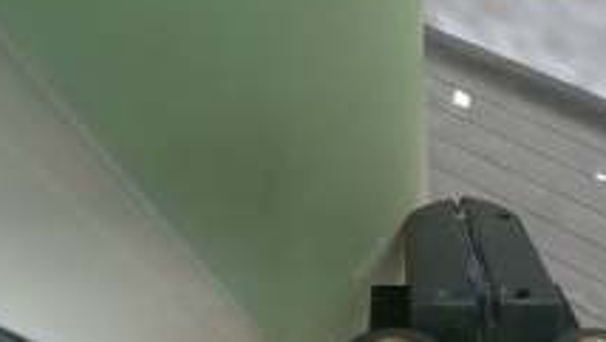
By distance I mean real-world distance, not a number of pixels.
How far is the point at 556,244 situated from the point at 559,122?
0.04 metres

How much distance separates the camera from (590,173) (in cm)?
17.8

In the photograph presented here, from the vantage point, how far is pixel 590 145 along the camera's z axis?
18.3 centimetres

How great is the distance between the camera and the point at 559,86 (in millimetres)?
196

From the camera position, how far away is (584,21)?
0.574 feet

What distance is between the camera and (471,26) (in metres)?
0.21

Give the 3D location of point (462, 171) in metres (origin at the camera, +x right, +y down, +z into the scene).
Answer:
(0.050, 0.000, 0.188)

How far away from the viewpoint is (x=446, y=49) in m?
0.21

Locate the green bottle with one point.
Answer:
(174, 100)

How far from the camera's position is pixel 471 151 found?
19.1 centimetres

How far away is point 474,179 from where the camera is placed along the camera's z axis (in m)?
0.19

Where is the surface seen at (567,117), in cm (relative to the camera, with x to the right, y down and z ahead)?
(8.5, -1.8, 19.0)
